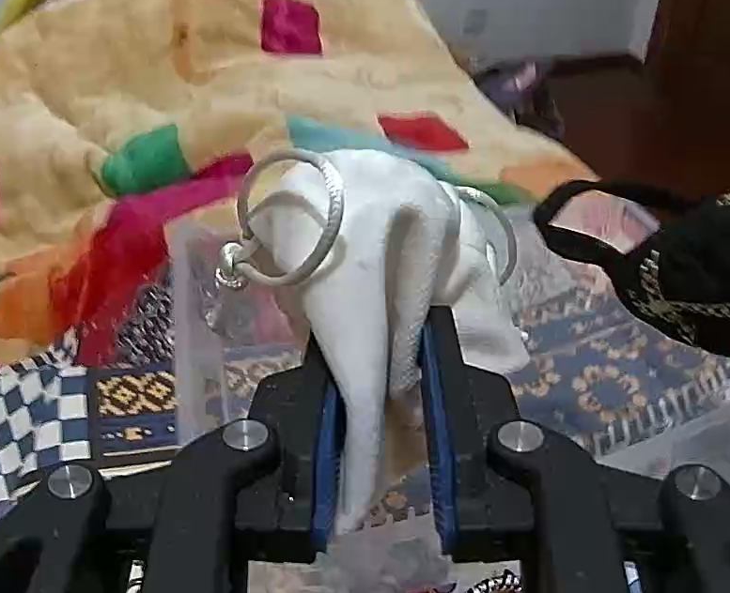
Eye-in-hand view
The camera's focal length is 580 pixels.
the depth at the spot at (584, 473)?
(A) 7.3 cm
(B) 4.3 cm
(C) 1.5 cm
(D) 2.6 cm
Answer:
A
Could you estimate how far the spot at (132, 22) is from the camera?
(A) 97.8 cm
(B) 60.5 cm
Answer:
B
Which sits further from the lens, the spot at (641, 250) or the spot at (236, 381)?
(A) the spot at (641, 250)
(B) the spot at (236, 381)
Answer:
B
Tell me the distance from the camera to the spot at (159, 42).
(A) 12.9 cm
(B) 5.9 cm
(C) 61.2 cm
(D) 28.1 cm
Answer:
C
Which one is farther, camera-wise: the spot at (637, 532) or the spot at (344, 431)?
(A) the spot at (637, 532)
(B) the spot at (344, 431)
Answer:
B
